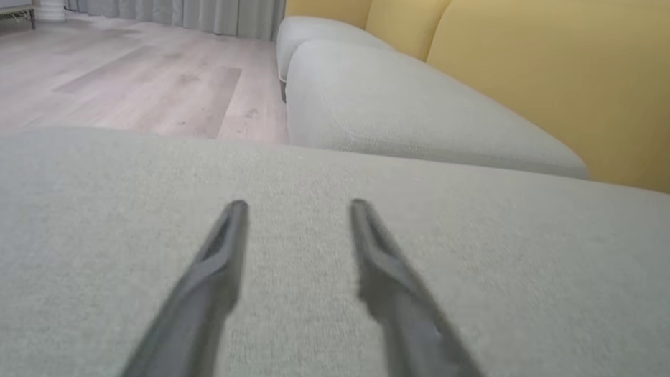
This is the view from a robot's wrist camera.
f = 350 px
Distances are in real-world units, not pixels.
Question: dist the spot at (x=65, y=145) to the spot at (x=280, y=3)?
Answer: 3429mm

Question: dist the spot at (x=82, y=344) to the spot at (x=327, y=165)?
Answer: 277mm

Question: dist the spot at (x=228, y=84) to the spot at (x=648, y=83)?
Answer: 1687mm

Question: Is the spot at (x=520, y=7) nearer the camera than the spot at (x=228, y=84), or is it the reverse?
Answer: the spot at (x=520, y=7)

